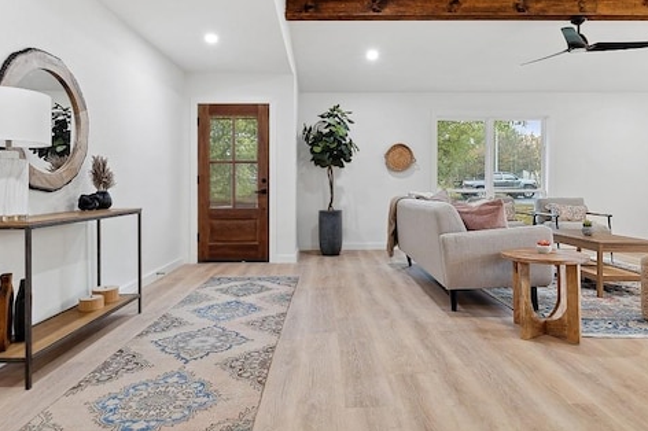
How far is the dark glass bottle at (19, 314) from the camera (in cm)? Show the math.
Opposite edges: (20, 280), (18, 342)
True size ≈ 32.1 cm
Size in pixels = √((20 - 18)² + (342 - 280)²) = 62 px
Focal length ≈ 460 px
Depth = focal length × true size / size in pixels = 460 × 32.1 / 62 = 238.2 cm
